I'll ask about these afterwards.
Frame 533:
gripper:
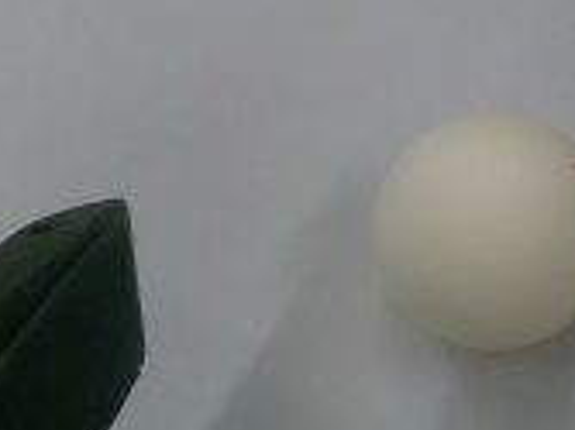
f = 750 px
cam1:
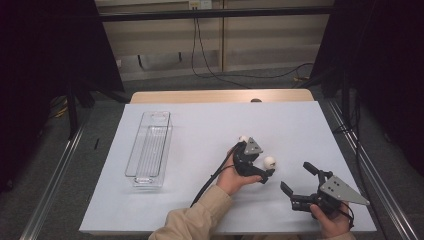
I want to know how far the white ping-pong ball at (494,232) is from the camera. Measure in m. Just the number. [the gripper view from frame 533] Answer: 0.107
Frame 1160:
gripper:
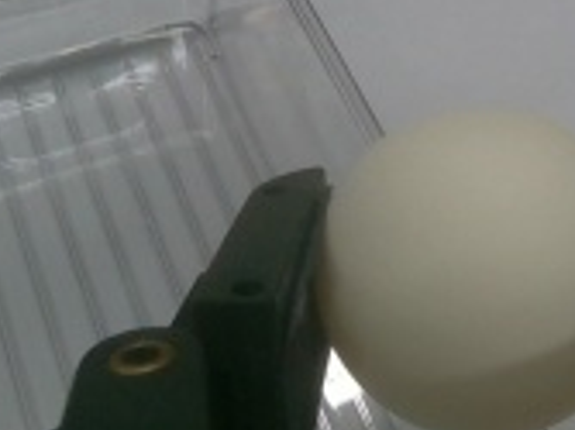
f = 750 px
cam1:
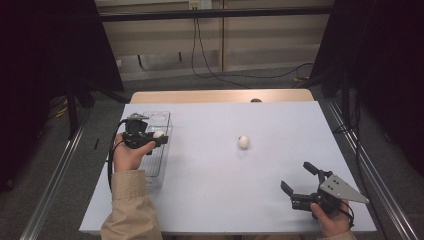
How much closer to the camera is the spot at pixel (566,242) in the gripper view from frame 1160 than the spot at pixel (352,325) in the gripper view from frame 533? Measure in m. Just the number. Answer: 0.073
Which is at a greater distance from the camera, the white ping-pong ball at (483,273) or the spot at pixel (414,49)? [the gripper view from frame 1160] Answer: spot at pixel (414,49)
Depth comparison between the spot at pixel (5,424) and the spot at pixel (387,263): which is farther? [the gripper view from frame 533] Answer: spot at pixel (387,263)
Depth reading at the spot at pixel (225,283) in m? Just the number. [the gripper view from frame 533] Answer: 0.145
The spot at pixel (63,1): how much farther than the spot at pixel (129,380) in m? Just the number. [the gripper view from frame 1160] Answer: 0.169
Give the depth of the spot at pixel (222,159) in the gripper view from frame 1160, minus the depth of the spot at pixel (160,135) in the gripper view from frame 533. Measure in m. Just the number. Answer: 0.048
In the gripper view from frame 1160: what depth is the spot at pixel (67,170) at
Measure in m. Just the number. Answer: 0.213
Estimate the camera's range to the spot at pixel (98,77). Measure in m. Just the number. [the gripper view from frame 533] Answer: 0.180
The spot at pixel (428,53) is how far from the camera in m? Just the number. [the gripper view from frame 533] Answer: 0.181
